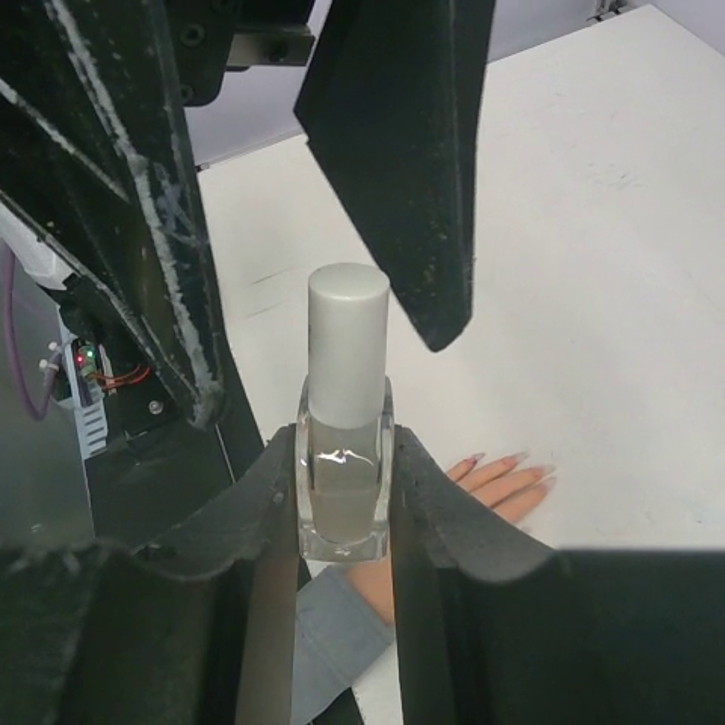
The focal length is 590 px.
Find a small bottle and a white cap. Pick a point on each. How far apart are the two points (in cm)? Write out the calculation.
Small bottle: at (345, 416), depth ≈ 11.6 cm
White cap: at (348, 293), depth ≈ 10.4 cm
Gap in the image plane ≈ 2.3 cm
Depth gap = 11.6 - 10.4 = 1.2 cm
Distance = √(gap in the image plane² + depth gap²) = √(2.3² + 1.2²) = 2.6 cm
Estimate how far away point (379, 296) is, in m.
0.10
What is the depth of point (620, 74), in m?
0.75
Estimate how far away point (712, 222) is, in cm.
61.1
